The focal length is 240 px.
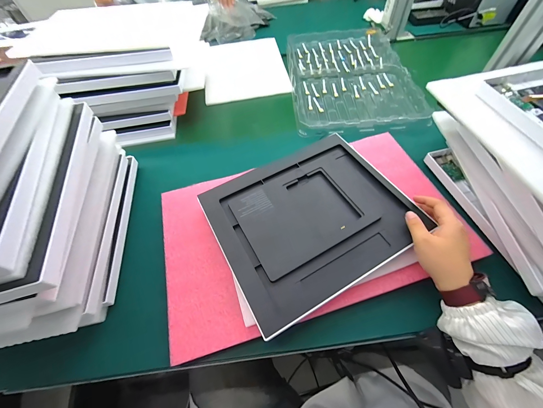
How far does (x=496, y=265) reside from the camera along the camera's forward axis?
14.64 inches

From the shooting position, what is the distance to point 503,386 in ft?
0.86

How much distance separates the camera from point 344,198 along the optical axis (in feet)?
1.31

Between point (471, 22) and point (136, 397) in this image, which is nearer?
point (471, 22)

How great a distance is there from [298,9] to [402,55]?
522 millimetres

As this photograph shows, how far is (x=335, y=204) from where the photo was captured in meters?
0.40

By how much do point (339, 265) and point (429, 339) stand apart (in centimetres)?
14.1

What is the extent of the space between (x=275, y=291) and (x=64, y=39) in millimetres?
708

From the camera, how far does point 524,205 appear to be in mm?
338

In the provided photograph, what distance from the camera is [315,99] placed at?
24.77 inches

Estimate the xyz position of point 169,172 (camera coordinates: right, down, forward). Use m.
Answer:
(-0.265, -0.083, 0.621)

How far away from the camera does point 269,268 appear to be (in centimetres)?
34.2

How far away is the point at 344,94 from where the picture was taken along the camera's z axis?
62.8cm

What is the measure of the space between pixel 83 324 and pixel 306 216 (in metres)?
0.35

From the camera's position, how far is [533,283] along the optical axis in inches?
12.20

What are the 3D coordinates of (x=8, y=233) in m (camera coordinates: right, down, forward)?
(-0.250, 0.028, 0.227)

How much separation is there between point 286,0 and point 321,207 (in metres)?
1.13

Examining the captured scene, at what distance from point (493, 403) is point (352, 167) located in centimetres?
35.0

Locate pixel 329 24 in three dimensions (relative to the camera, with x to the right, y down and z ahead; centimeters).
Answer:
(22.4, -69.1, 91.8)

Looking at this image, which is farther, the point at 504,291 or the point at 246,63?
the point at 246,63

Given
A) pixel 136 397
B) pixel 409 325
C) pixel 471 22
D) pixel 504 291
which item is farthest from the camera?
pixel 136 397

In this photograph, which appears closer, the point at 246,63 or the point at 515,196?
the point at 515,196

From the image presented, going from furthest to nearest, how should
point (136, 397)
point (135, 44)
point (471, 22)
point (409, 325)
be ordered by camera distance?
1. point (136, 397)
2. point (471, 22)
3. point (135, 44)
4. point (409, 325)
